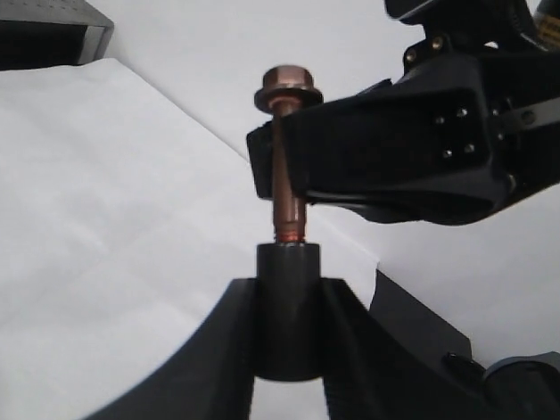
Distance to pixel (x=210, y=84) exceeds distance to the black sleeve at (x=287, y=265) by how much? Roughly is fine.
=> 62 cm
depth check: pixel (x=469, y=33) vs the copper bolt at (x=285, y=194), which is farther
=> pixel (x=469, y=33)
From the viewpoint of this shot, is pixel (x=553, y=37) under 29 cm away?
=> yes
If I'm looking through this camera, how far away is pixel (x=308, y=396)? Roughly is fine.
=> 45 cm
